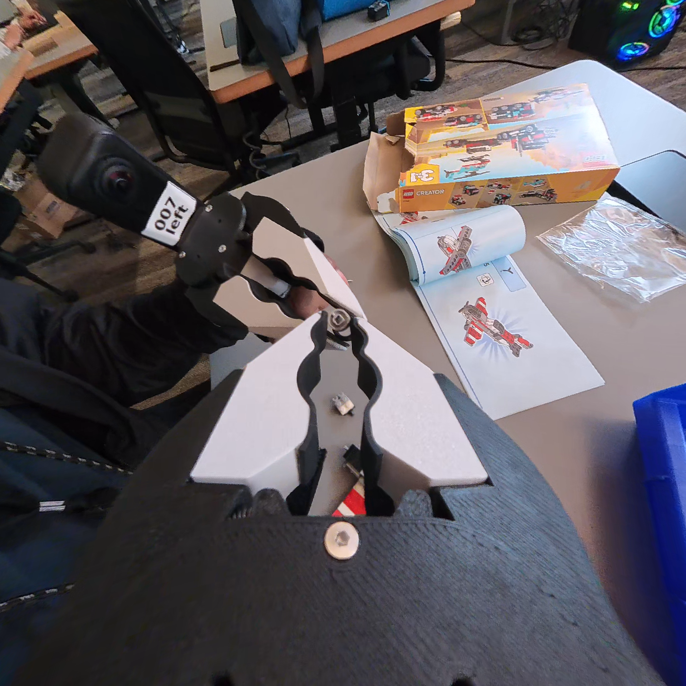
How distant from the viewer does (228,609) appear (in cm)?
4.3

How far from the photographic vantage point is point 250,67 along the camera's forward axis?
0.801 metres

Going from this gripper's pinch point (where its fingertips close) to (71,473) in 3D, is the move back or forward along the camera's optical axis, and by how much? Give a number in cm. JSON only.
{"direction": "forward", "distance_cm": 8.6}

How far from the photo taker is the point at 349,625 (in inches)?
1.63

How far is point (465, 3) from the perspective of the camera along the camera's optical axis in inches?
30.22

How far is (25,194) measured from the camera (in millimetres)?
1854

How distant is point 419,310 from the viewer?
364 mm

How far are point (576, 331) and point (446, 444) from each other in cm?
33.7

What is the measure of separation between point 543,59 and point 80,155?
2782 millimetres

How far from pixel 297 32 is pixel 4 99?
1.307 meters

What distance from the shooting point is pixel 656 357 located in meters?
0.289

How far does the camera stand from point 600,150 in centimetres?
35.9

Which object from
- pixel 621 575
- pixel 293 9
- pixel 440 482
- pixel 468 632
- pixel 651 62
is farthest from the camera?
pixel 651 62

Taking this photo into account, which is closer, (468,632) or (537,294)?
(468,632)

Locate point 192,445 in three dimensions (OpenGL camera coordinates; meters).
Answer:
(-0.037, -0.025, -0.070)

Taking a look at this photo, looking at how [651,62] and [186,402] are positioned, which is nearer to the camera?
[186,402]

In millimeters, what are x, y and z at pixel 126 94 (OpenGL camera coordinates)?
(-2194, 2519, -2913)

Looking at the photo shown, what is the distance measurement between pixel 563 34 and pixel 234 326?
10.111 ft

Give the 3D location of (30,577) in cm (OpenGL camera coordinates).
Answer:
(-20.8, -15.6, -19.1)

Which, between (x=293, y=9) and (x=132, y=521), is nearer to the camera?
(x=132, y=521)

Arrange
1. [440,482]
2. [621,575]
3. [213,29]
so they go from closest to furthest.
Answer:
[440,482], [621,575], [213,29]

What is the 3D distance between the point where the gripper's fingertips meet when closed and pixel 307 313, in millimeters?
99

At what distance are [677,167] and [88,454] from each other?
0.771m

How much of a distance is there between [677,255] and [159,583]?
1.686ft

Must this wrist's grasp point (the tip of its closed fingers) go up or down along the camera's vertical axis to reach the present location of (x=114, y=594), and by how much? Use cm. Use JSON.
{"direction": "down", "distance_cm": 5.5}

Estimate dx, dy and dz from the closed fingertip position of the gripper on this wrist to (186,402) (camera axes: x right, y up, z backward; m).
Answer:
(-0.236, -0.104, -0.283)

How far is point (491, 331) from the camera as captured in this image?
0.333 meters
